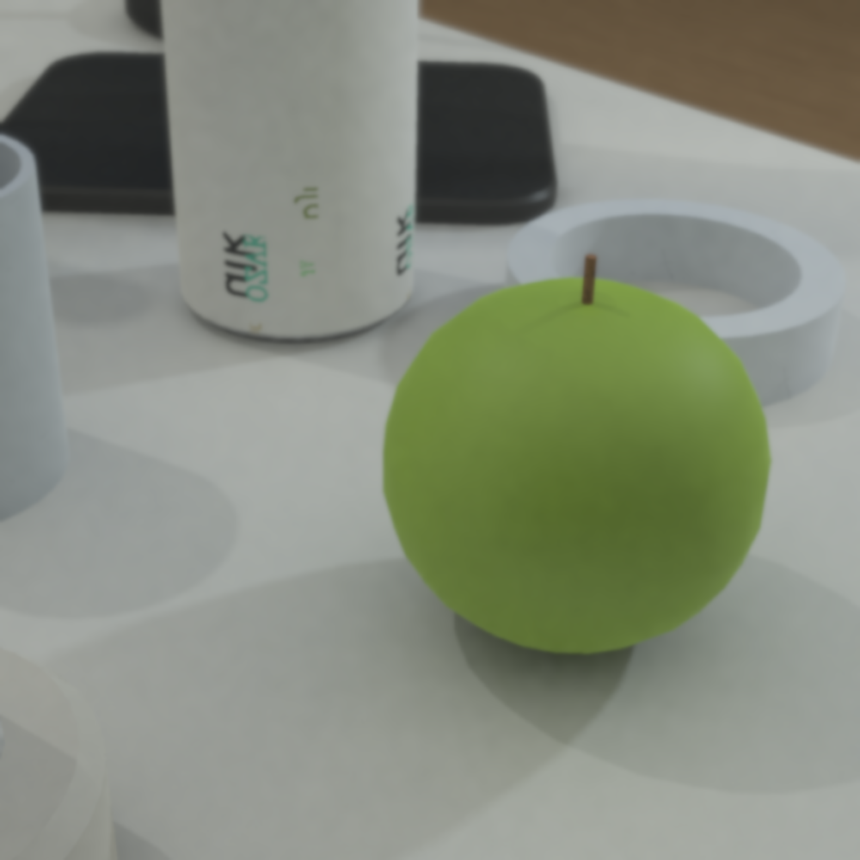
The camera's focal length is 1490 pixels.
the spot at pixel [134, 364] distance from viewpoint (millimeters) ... 438
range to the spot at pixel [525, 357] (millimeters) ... 292
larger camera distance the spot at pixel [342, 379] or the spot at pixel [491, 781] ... spot at pixel [342, 379]
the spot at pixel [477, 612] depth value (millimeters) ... 305
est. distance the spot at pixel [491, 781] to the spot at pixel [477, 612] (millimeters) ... 34
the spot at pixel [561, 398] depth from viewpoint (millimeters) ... 285
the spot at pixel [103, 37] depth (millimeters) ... 728
